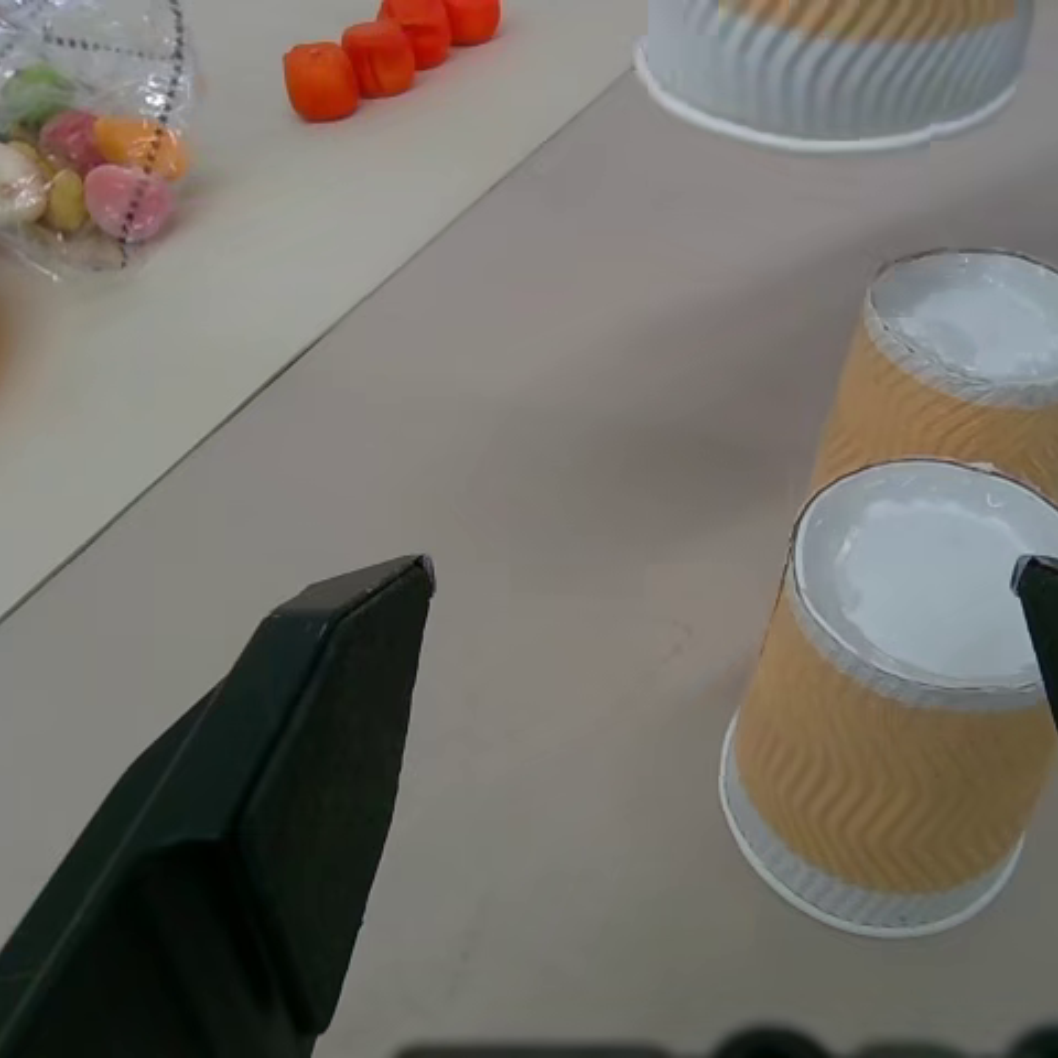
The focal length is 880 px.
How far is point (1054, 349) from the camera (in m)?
0.176
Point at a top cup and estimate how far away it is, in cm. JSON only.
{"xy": [792, 76], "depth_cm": 14.9}
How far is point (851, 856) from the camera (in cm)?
16.3
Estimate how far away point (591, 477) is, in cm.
27.8
